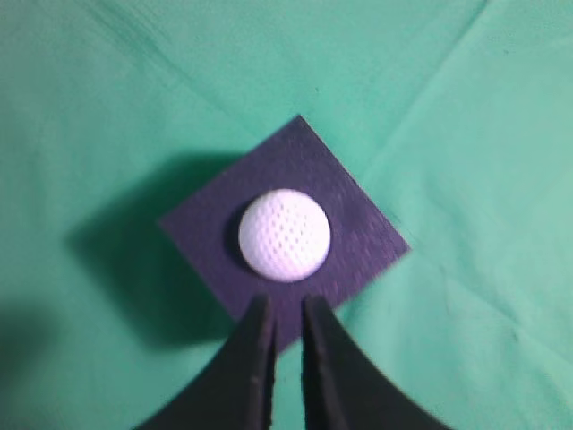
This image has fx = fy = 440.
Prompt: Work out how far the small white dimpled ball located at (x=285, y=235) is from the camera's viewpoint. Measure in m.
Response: Depth: 0.182 meters.

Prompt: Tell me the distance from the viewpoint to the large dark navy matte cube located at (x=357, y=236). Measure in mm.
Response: Roughly 197 millimeters from the viewpoint.

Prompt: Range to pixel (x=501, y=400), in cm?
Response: Depth: 26.8 centimeters.

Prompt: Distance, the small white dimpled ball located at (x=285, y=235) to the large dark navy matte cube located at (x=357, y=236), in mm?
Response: It comes to 36 millimeters.

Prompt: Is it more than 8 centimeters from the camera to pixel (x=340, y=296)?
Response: Yes

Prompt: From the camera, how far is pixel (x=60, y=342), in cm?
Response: About 26.9 centimeters.

